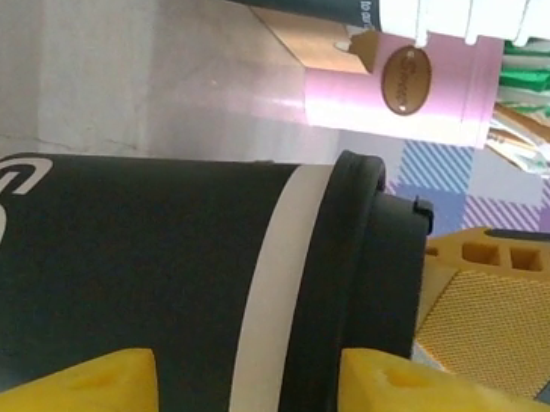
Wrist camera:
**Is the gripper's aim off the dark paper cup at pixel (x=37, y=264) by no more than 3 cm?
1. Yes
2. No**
2. No

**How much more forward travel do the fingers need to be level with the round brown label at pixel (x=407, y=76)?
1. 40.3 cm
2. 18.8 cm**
1. 40.3 cm

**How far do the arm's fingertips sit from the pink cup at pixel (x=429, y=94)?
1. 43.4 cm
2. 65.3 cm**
1. 43.4 cm

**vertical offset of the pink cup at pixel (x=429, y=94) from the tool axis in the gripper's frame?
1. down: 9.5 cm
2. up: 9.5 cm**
1. down: 9.5 cm

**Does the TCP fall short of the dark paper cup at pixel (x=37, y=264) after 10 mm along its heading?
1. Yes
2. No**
1. Yes

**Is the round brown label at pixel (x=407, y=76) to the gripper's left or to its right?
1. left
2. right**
2. right

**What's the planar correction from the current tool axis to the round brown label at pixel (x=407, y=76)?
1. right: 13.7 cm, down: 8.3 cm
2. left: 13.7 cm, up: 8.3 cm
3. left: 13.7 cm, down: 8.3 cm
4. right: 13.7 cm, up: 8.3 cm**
1. right: 13.7 cm, down: 8.3 cm

